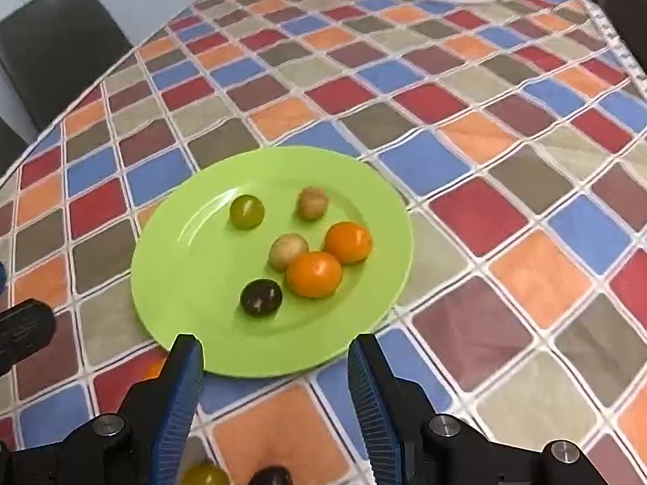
### What does the large orange at pixel (312, 273) measure across?
I'd say 1.5 inches.

### Could a parallel gripper set to 4 inches close around the green plate?
nope

